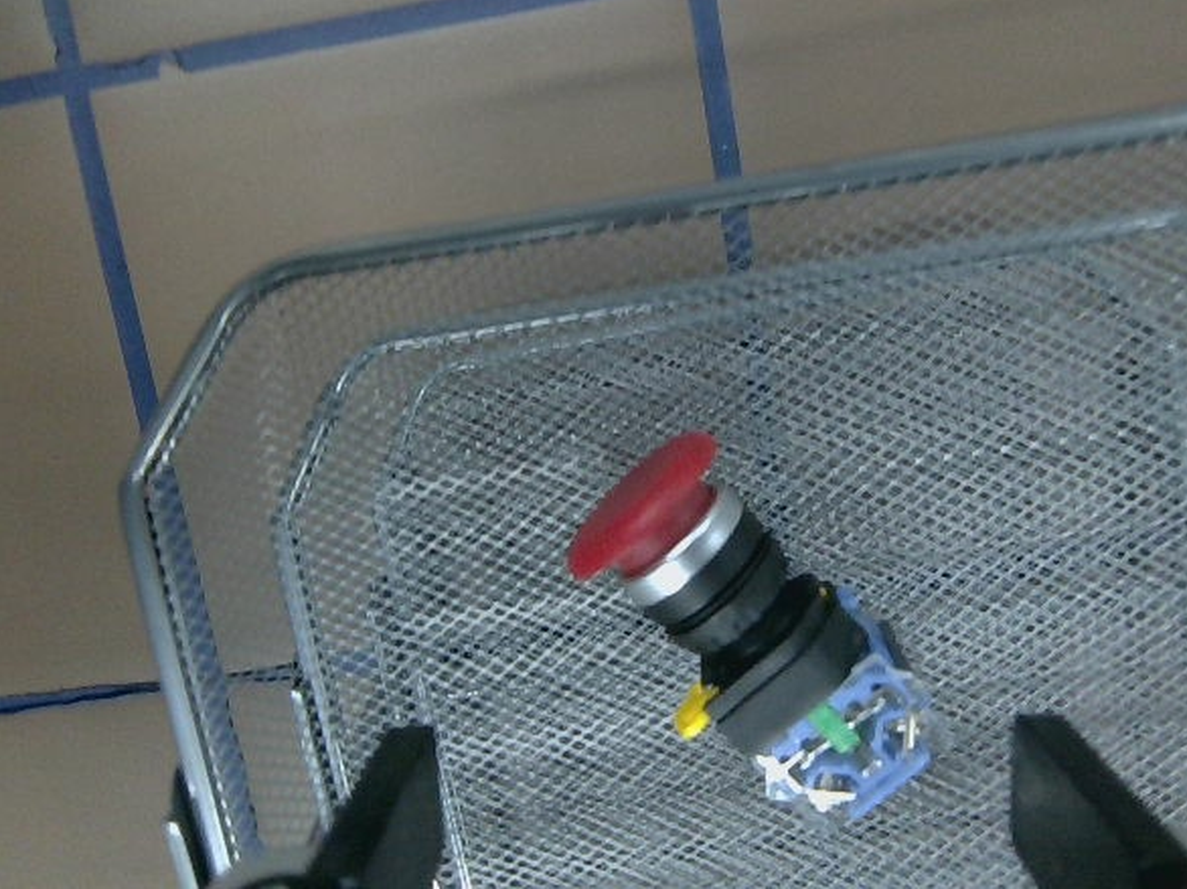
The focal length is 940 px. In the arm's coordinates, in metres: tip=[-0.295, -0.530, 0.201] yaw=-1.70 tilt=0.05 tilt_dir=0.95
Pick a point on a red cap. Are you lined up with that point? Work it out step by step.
Red cap: at (653, 509)
Where the gripper would land: (711, 617)
Gap right in the picture ≈ -0.014 m
Gap up in the picture ≈ 0.027 m
Picture right, in the arm's axes = (cos(yaw), sin(yaw)) = (cos(-1.70), sin(-1.70)) = (-0.129, -0.992)
Picture up, in the arm's axes = (-sin(yaw), cos(yaw)) = (0.992, -0.129)
Move = gap right × picture right + gap up × picture up = -0.014 × (-0.129, -0.992) + 0.027 × (0.992, -0.129) = (0.029, 0.010) m
New position = tip + move = (-0.295, -0.530) + (0.029, 0.010) = (-0.266, -0.520) m
Length of the move = √(0.029² + 0.010²) = 0.031 m
Lined up (within 0.02 m)? 0.031 ≥ 0.02, so no
